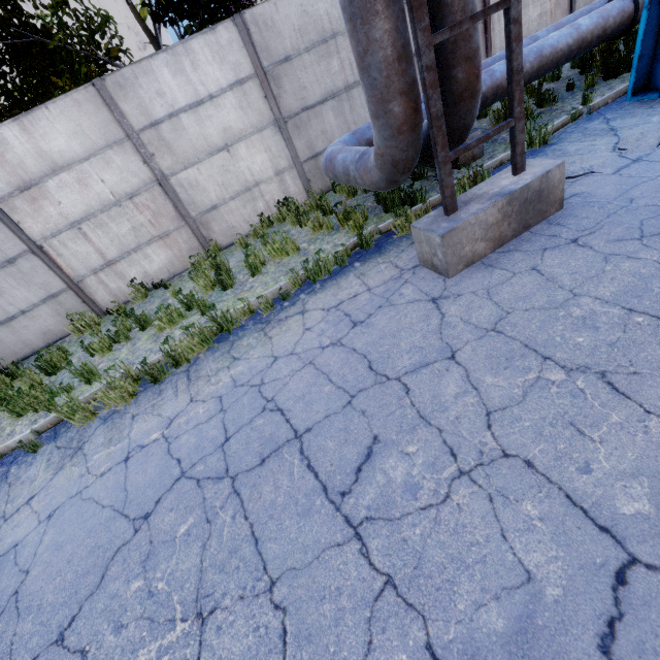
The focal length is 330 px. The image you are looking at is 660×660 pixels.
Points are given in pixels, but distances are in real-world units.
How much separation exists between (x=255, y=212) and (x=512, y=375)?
7.16 meters

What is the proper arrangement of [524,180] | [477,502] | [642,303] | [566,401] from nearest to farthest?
[477,502] → [566,401] → [642,303] → [524,180]

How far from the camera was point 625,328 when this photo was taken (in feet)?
8.48

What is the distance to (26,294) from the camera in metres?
7.06

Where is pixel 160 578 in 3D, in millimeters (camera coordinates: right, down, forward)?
(-1277, 1867, 2484)

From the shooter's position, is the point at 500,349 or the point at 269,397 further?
the point at 269,397

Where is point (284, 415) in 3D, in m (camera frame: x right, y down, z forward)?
(-0.45, 0.84, 3.26)

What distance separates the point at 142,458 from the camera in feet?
11.7

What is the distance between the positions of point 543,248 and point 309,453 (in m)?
3.34

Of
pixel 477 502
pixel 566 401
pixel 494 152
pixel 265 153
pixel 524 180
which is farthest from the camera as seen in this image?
pixel 265 153

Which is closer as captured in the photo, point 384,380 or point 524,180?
point 384,380

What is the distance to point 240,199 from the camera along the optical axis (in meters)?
7.85

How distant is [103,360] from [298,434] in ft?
15.7

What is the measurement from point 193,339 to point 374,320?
2563 millimetres

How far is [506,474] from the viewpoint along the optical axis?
2129 mm

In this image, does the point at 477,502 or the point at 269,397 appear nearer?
the point at 477,502

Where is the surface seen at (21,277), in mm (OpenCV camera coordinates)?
(-6457, -1089, 6898)

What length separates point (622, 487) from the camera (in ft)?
6.12

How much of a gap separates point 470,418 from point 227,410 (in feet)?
8.12

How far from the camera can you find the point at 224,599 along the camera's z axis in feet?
7.23

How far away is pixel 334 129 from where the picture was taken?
7.91 metres

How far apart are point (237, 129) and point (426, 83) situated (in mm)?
5510

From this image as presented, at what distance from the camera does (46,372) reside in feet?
20.3
